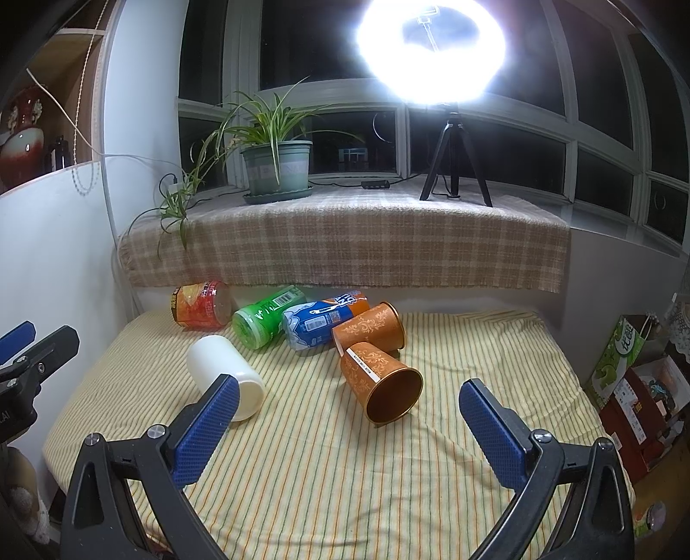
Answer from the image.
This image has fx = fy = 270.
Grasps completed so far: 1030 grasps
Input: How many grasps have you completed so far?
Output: 1030 grasps
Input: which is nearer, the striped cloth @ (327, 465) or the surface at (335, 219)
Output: the striped cloth @ (327, 465)
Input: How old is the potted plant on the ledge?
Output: I can't tell the plant's age from this photo.
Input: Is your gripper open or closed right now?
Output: It's open
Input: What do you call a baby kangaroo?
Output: A joey
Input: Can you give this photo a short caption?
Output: Containers lying on a striped cloth by a window
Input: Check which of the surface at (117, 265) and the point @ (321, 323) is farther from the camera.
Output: the surface at (117, 265)
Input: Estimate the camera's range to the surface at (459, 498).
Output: 18.7cm
